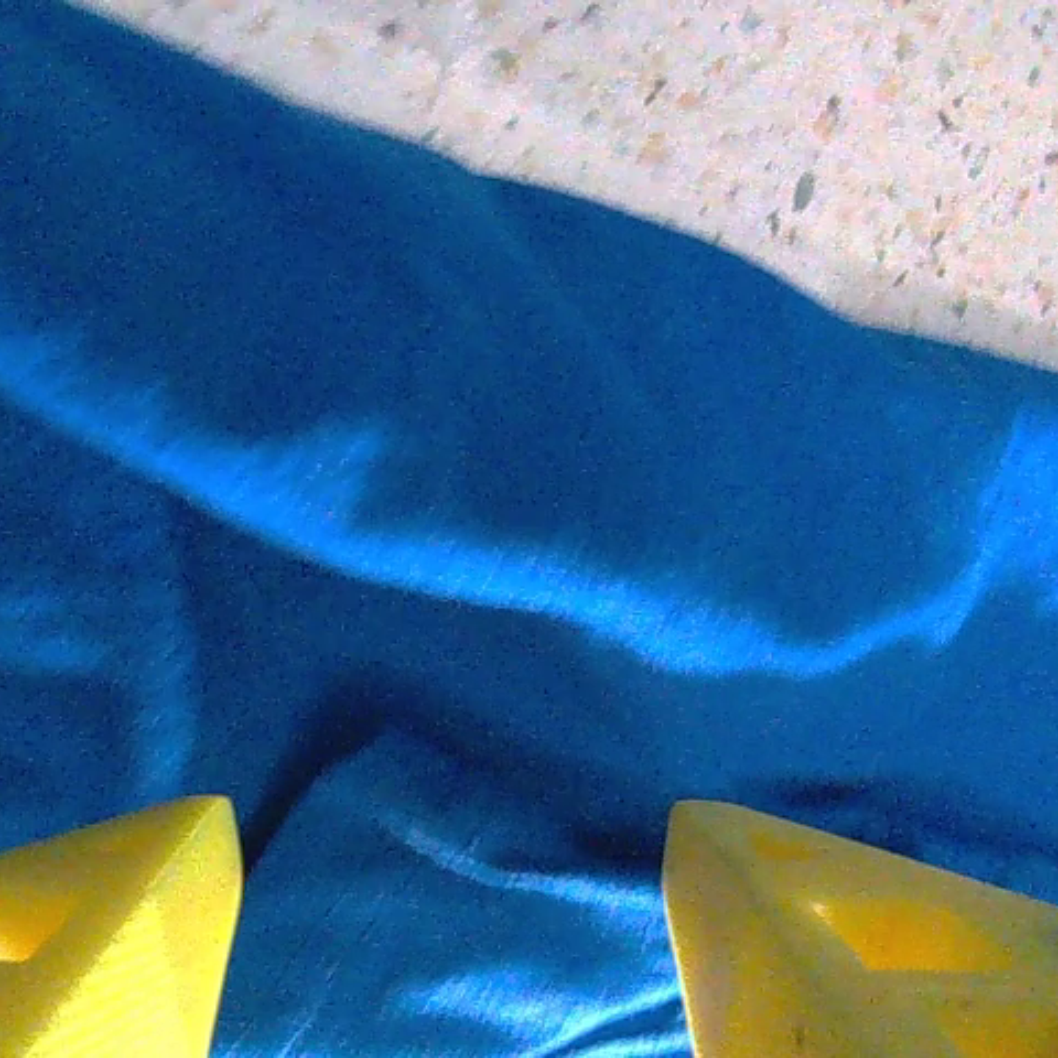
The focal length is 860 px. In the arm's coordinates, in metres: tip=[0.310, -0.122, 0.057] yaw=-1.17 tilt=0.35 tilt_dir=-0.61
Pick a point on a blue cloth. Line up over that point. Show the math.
Blue cloth: pixel (206, 441)
Where the gripper would land: (380, 695)
Error right in the picture ≈ -0.021 m
Error up in the picture ≈ 0.045 m
Picture right, in the arm's axes = (cos(yaw), sin(yaw)) = (cos(-1.17), sin(-1.17)) = (0.390, -0.921)
Picture up, in the arm's axes = (-sin(yaw), cos(yaw)) = (0.921, 0.390)
Move = error right · picture right + error up · picture up = -0.021 · (0.390, -0.921) + 0.045 · (0.921, 0.390) = (0.033, 0.037) m
Target = tip + move = (0.310, -0.122) + (0.033, 0.037) = (0.343, -0.085) m
Length of the move = √(0.033² + 0.037²) = 0.050 m
Lined up already (within 0.02 m)? 0.050 ≥ 0.02, so no
